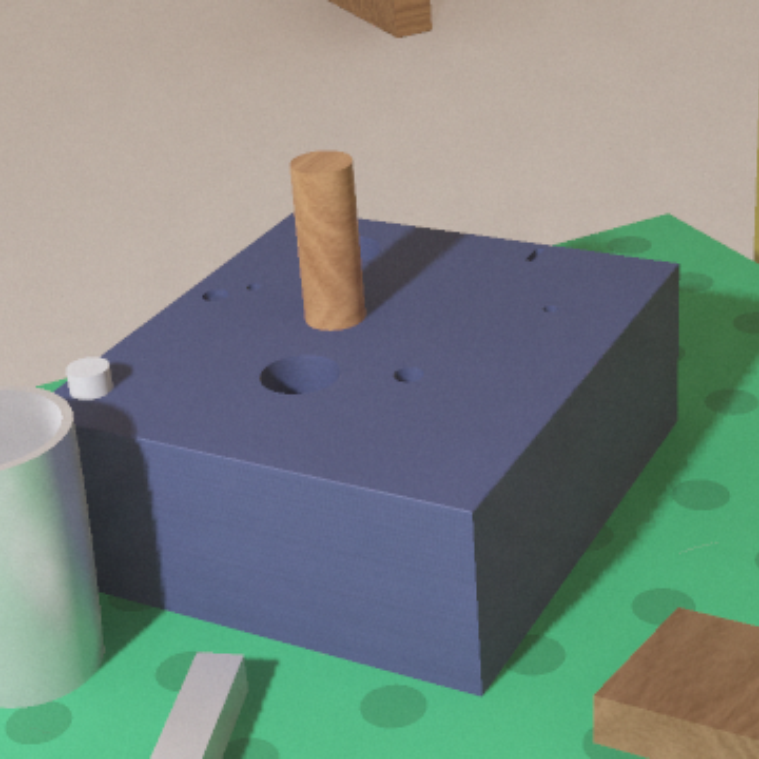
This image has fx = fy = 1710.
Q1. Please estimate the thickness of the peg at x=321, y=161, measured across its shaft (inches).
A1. 1.0

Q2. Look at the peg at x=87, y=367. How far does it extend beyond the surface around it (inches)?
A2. 0.4

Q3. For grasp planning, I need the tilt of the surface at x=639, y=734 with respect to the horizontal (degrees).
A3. 90

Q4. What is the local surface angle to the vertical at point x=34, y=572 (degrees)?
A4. 2

